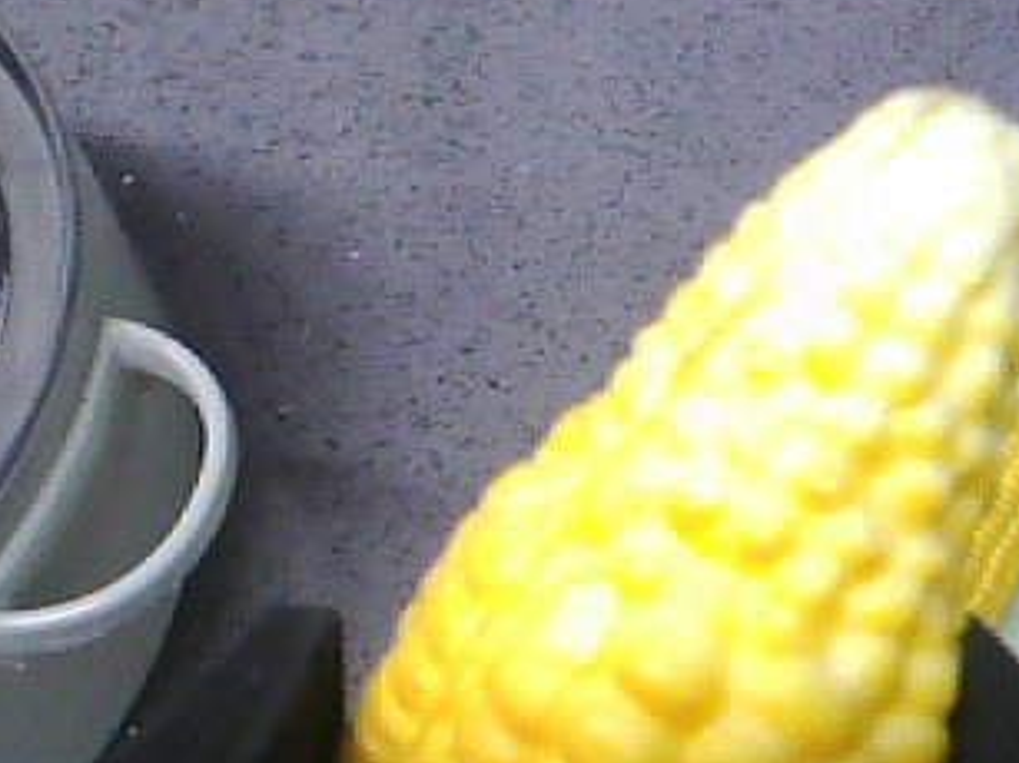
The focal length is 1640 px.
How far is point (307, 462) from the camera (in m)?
0.464
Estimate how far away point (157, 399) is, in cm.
35.6
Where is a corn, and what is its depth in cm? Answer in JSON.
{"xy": [648, 738], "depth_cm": 9.4}
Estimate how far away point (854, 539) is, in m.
0.099
